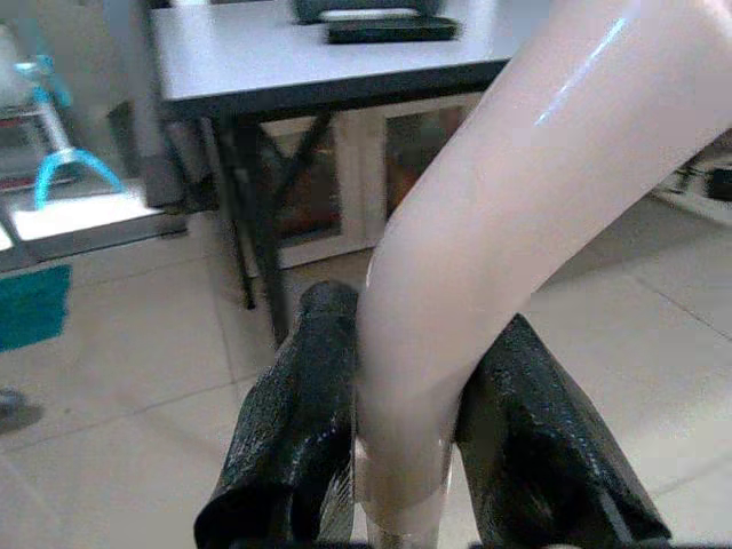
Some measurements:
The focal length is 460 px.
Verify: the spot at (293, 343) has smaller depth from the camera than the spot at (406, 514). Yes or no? Yes.
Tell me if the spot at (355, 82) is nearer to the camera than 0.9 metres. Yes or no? Yes.
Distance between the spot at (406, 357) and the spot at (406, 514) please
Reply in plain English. The distance is about 0.042 metres.
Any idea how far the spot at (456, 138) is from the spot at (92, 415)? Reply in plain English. Just about 1.088 metres.
